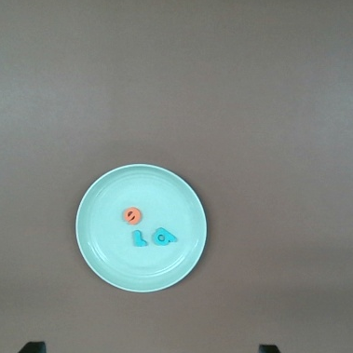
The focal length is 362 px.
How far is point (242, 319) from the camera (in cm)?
59.1
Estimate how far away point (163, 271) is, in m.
0.572
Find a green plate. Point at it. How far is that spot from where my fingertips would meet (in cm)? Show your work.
Where the fingertips would meet: pixel (155, 352), depth ≈ 16.4 cm
Green plate: pixel (102, 262), depth ≈ 56.9 cm
Forward = object depth - fingertip depth = 56.9 - 16.4 = 40.5 cm
Right of the fingertips ≈ -11.0 cm
Down from the fingertips ≈ 0.5 cm
Straight-line distance = sqrt(forward^2 + right^2 + down^2) = sqrt(40.5^2 + (-11.0)^2 + 0.5^2) = 42.0 cm
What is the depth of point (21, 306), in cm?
59.8
